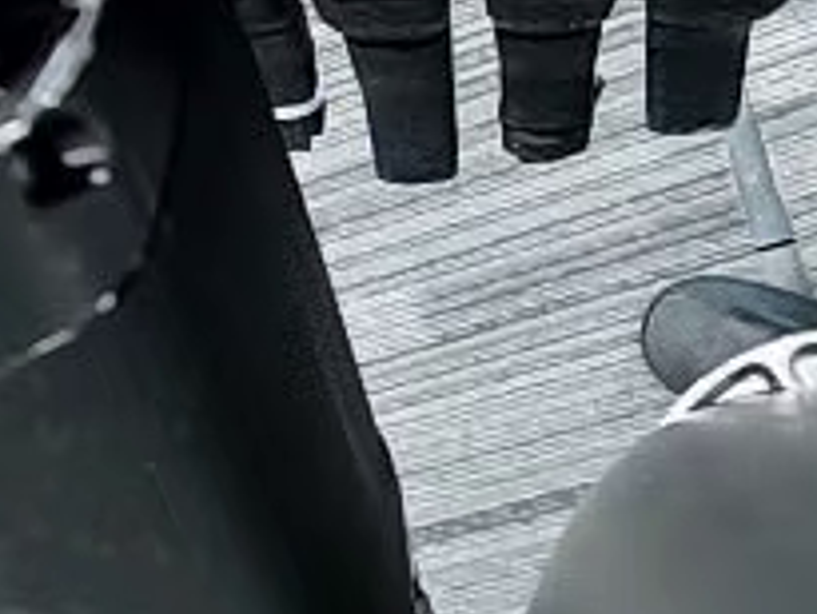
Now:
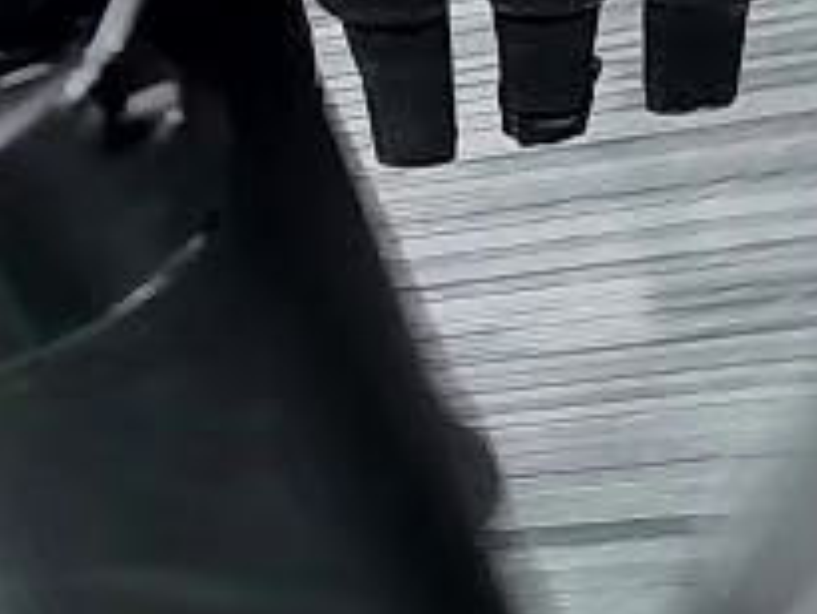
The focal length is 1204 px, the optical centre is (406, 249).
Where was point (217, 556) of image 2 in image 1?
on the gripper
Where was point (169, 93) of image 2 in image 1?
on the gripper
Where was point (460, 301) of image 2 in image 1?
hidden
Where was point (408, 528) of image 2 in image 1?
on the gripper
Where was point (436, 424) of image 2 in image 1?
on the gripper
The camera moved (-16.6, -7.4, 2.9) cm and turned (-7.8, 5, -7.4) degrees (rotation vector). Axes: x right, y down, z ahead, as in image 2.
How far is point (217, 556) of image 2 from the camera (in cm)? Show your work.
Same point in image 1: it moves with the camera, so can't triangulate
Depth by eye ≈ 6.8 cm
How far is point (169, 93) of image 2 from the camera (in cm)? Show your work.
Same point in image 1: it moves with the camera, so can't triangulate
Depth by eye ≈ 6.1 cm
